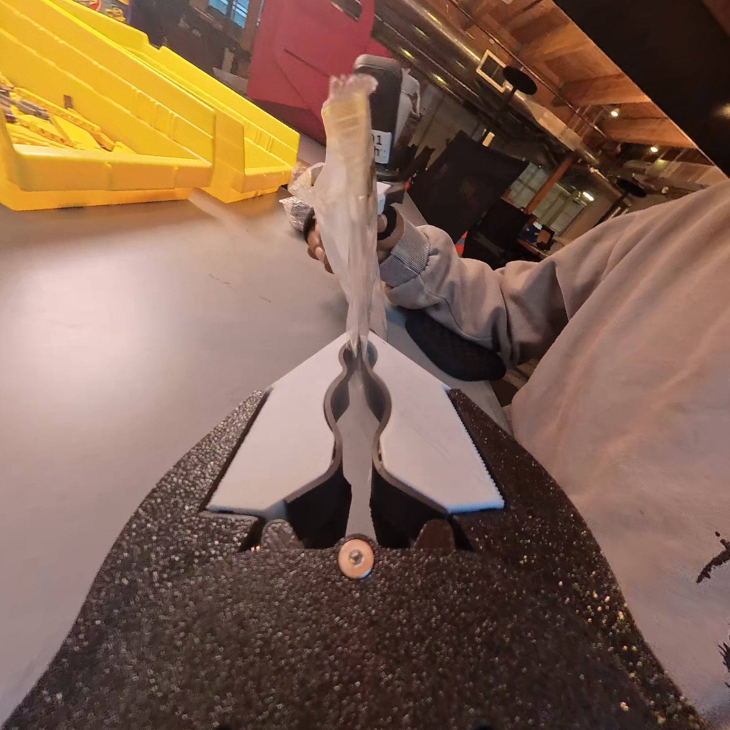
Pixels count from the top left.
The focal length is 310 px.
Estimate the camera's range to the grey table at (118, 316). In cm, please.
21.3 centimeters
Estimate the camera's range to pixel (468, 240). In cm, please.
337.9 centimeters
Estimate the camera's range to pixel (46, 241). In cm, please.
22.8 centimeters
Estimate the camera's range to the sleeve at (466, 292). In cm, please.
41.9 centimeters
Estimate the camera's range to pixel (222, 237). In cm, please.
36.0 centimeters
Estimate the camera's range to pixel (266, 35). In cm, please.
76.4 centimeters
